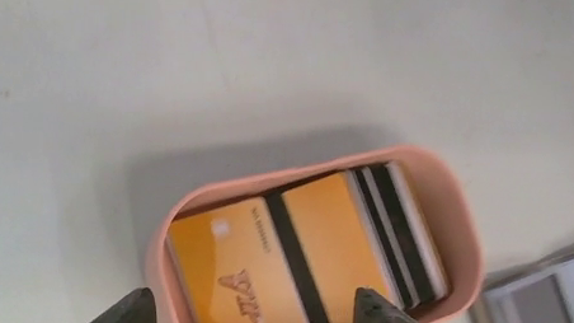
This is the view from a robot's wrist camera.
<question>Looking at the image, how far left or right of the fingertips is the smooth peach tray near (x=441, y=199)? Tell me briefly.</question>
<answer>Probably 113mm right.</answer>
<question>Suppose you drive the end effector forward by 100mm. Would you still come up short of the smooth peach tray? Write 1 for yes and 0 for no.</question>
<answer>1</answer>
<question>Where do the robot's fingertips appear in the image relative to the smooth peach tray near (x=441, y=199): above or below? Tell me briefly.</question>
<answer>In the image, the robot's fingertips are below the smooth peach tray near (x=441, y=199).</answer>
